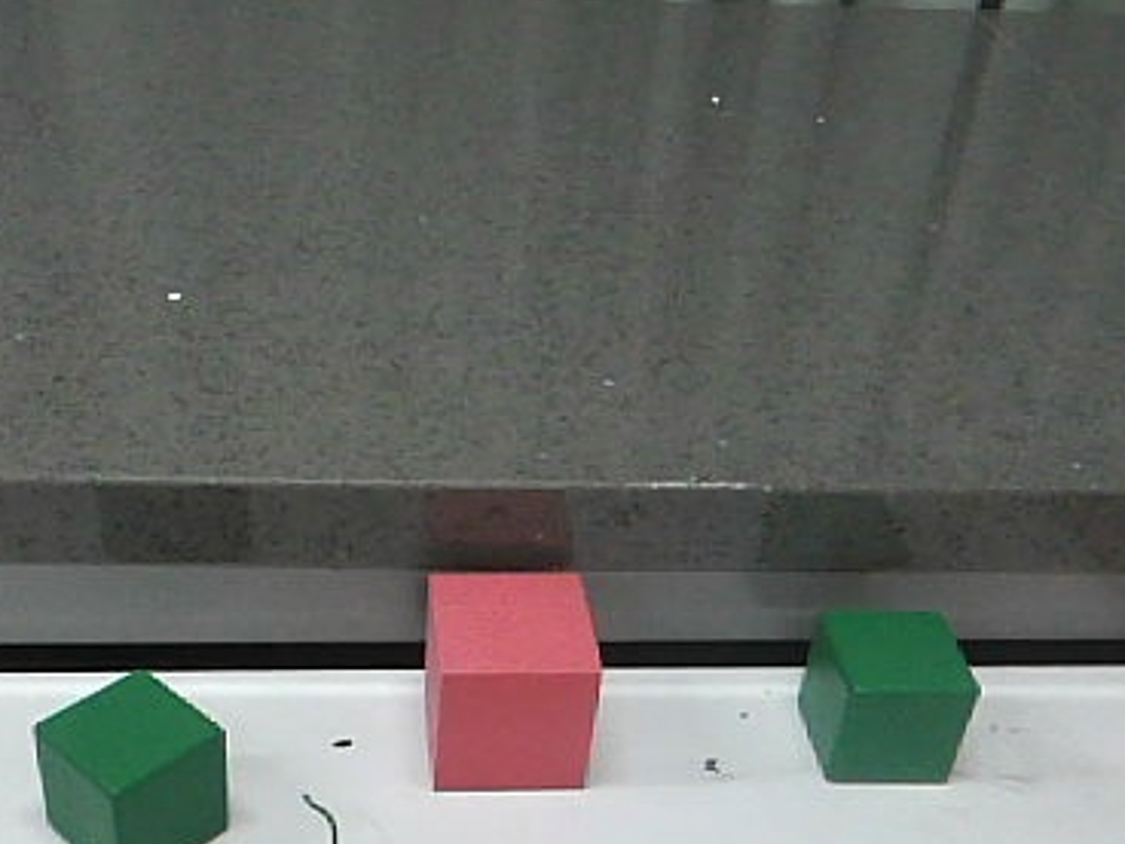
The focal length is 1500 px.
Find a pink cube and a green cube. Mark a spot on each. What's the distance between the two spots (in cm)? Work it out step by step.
Pink cube: pixel (512, 637), depth ≈ 55.4 cm
Green cube: pixel (129, 759), depth ≈ 51.2 cm
Offset in the image plane ≈ 13.9 cm
Depth offset = 55.4 - 51.2 = 4.2 cm
Total distance = sqrt(offset in the image plane^2 + depth offset^2) = sqrt(13.9^2 + 4.2^2) = 14.5 cm
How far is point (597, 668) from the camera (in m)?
0.541
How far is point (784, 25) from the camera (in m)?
1.038
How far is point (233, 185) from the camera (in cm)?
78.5
